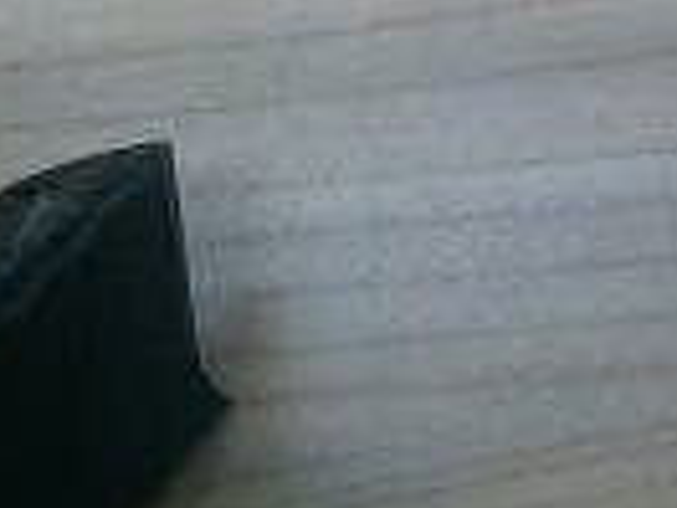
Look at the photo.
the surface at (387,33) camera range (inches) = 4.5
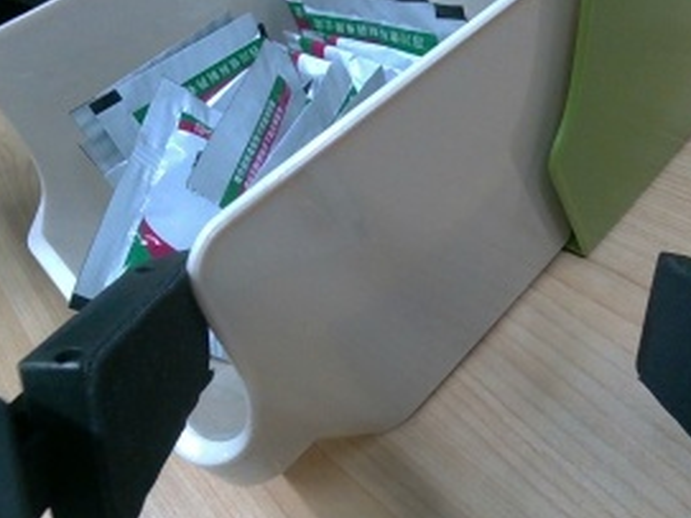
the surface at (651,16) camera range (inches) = 5.8
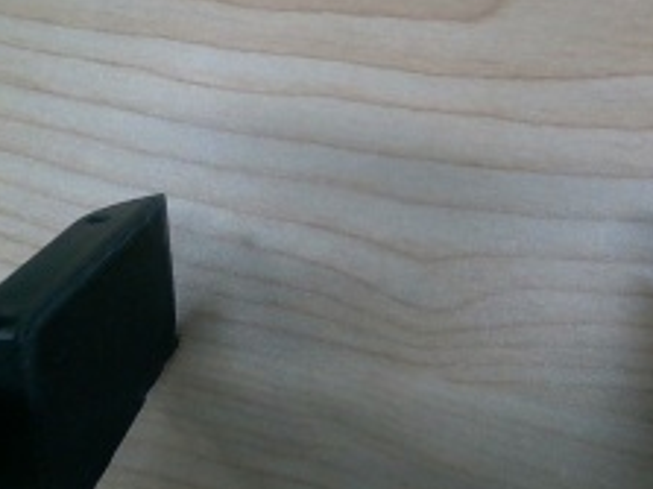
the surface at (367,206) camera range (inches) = 4.4
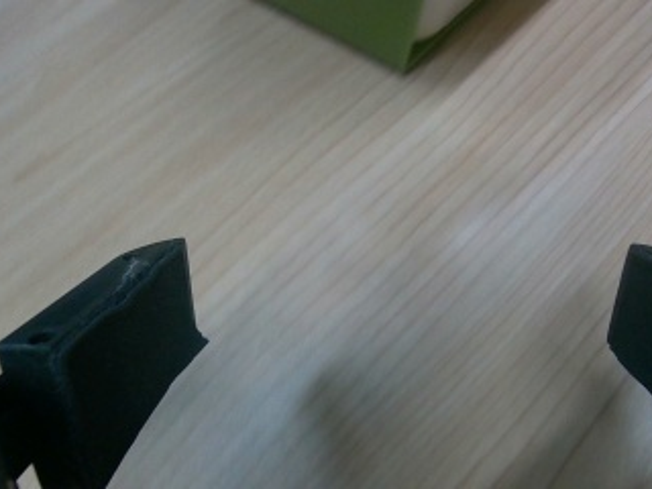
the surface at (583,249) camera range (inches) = 4.4
